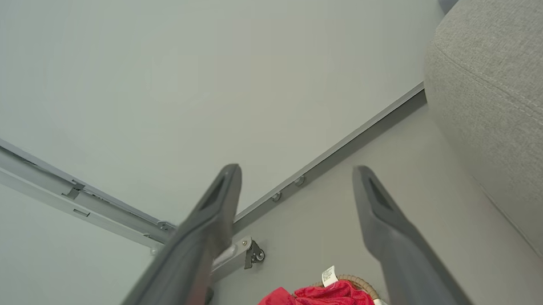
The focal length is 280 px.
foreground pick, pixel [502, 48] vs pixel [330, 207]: pixel [502, 48]
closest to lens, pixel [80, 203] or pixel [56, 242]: pixel [56, 242]
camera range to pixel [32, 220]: 621 millimeters
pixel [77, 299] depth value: 600 millimeters
